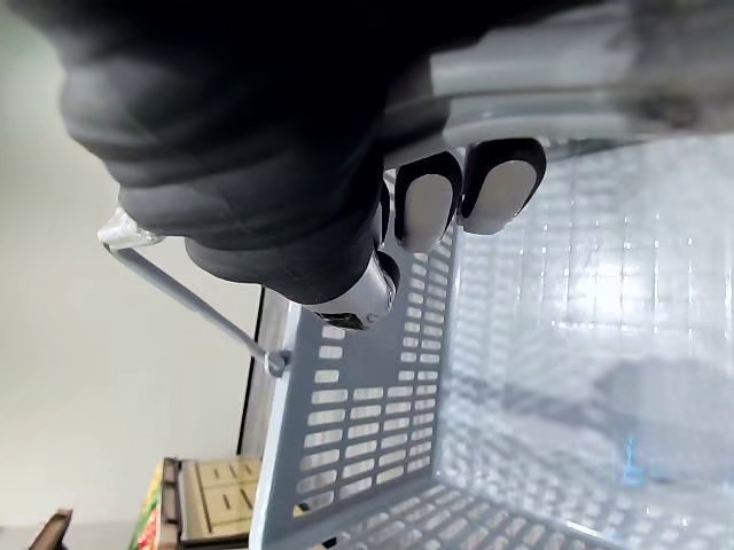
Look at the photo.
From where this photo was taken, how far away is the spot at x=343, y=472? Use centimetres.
25.5 centimetres

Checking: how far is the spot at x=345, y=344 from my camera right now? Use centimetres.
25.5 centimetres

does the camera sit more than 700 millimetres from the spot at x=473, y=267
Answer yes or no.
No

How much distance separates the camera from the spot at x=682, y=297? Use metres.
0.227 metres

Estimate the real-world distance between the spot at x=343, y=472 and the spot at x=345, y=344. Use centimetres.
9.5 centimetres

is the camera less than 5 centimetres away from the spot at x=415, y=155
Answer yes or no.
No

